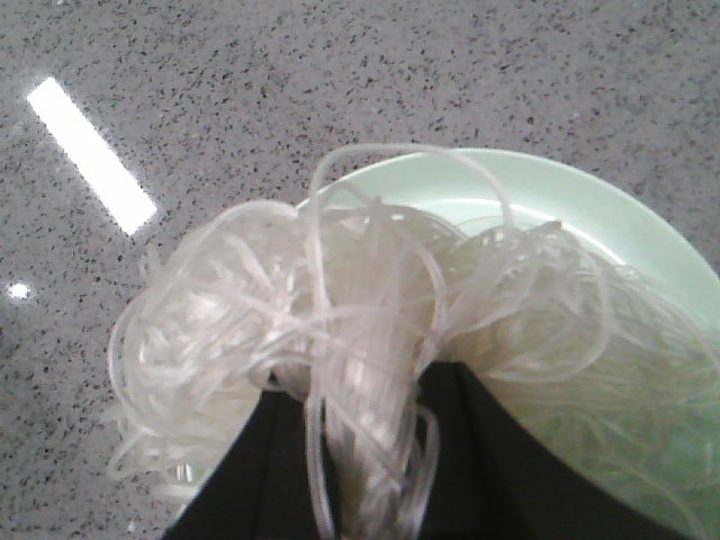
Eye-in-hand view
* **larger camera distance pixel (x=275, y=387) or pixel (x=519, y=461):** pixel (x=275, y=387)
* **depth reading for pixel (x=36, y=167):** 275 millimeters
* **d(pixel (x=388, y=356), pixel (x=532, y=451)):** 32 millimeters
